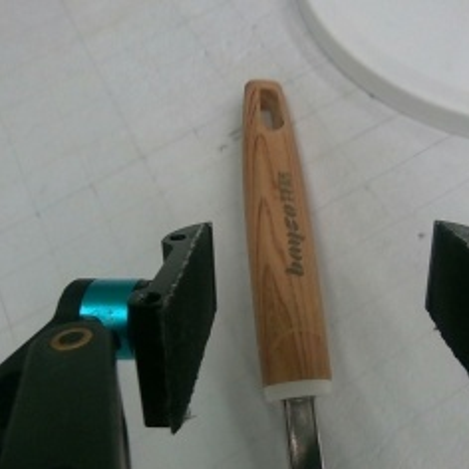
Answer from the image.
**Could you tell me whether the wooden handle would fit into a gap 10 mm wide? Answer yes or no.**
no

